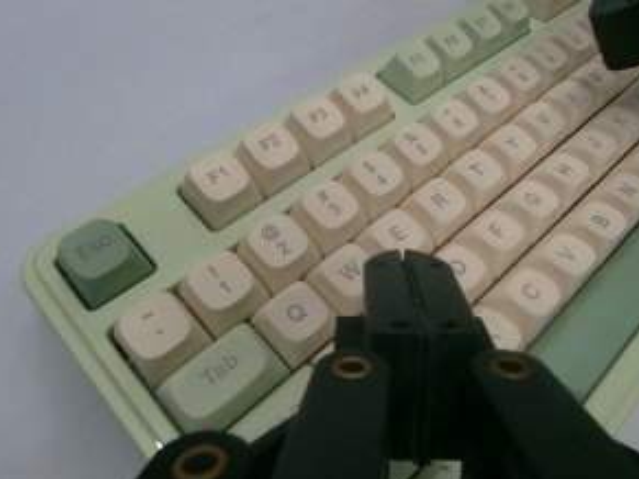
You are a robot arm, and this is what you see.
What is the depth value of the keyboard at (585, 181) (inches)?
6.2
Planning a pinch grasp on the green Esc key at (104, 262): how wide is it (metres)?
0.018
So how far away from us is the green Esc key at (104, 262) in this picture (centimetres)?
12.0
